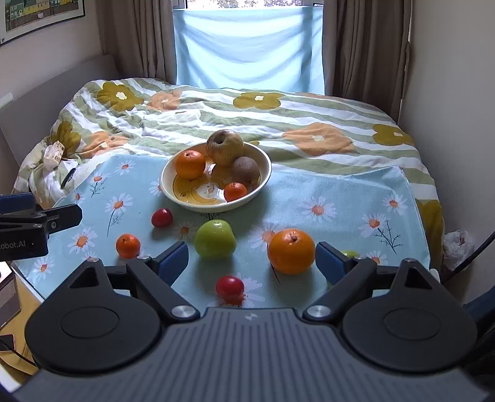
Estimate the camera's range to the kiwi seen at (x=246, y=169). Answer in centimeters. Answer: 38.5 centimeters
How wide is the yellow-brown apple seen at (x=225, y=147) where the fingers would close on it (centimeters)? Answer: 6.7 centimeters
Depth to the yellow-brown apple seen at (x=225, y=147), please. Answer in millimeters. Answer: 403 millimeters
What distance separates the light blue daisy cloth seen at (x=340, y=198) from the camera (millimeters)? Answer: 378 millimeters
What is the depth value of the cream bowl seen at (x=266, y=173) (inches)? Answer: 15.4 inches
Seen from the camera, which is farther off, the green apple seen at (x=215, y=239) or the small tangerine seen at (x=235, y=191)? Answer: the small tangerine
